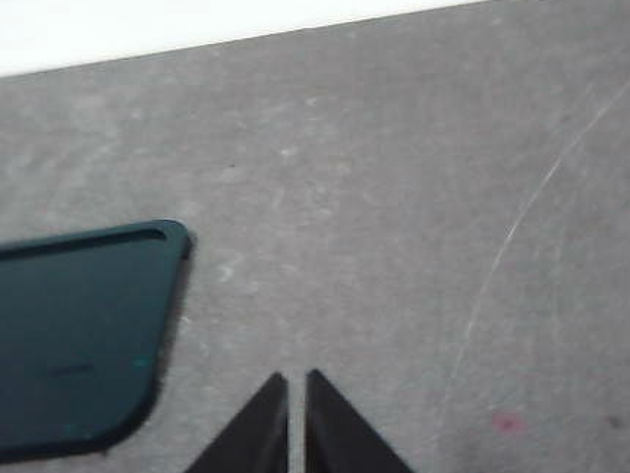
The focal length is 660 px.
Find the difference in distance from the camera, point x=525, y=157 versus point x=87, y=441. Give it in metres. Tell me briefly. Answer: Roughly 0.138 m farther from the camera.
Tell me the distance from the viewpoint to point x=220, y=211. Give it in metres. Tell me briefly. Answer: Its depth is about 0.404 m.
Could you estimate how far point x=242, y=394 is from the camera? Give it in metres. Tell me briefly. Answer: That's 0.277 m.
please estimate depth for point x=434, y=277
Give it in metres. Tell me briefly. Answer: 0.322 m or so.
